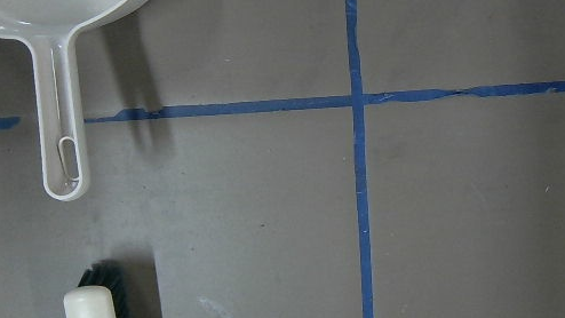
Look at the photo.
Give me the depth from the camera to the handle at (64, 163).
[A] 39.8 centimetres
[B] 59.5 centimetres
[A]
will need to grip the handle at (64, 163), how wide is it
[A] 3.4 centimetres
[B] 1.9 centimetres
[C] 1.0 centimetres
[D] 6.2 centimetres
[A]
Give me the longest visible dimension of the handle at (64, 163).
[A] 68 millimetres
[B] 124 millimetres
[B]
